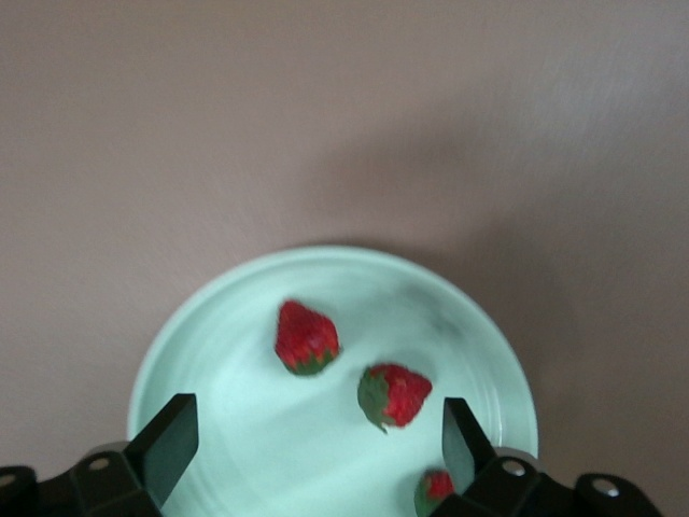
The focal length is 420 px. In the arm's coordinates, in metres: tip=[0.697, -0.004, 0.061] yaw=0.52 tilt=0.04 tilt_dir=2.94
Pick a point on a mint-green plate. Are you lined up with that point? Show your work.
Mint-green plate: at (291, 447)
Where the gripper would land: (331, 374)
Gap right in the picture ≈ -0.023 m
Gap up in the picture ≈ -0.040 m
Picture right, in the arm's axes = (cos(yaw), sin(yaw)) = (cos(0.52), sin(0.52)) = (0.868, 0.497)
Picture up, in the arm's axes = (-sin(yaw), cos(yaw)) = (-0.497, 0.868)
Move = gap right × picture right + gap up × picture up = -0.023 × (0.868, 0.497) + (-0.040) × (-0.497, 0.868) = (0.000, -0.046) m
Goal = tip + move = (0.697, -0.004) + (0.000, -0.046) = (0.697, -0.050) m
Length of the move = √(0.000² + (-0.046)²) = 0.046 m
Lined up (within 0.02 m)? 0.046 ≥ 0.02, so no
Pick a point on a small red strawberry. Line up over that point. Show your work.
Small red strawberry: at (307, 345)
Where the gripper would land: (331, 374)
Gap right in the picture ≈ -0.009 m
Gap up in the picture ≈ 0.022 m
Picture right, in the arm's axes = (cos(yaw), sin(yaw)) = (cos(0.52), sin(0.52)) = (0.868, 0.497)
Picture up, in the arm's axes = (-sin(yaw), cos(yaw)) = (-0.497, 0.868)
Move = gap right × picture right + gap up × picture up = -0.009 × (0.868, 0.497) + 0.022 × (-0.497, 0.868) = (-0.019, 0.015) m
Goal = tip + move = (0.697, -0.004) + (-0.019, 0.015) = (0.678, 0.011) m
Length of the move = √((-0.019)² + 0.015²) = 0.024 m
Already lined up (within 0.02 m)? 0.024 ≥ 0.02, so no
